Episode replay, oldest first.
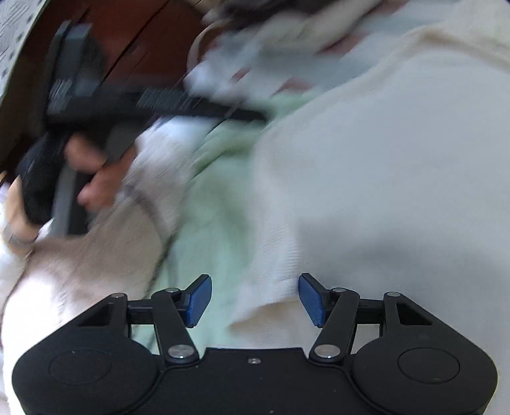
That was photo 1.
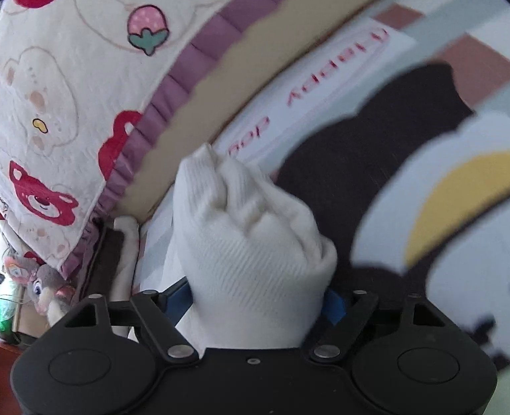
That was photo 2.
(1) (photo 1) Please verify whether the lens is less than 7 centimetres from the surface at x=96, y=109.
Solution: no
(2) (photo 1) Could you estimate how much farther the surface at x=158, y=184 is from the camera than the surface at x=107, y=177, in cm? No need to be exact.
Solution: 13
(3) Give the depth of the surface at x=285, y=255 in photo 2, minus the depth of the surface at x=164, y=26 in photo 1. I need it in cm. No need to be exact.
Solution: -42
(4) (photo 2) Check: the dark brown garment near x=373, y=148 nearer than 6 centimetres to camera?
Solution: no
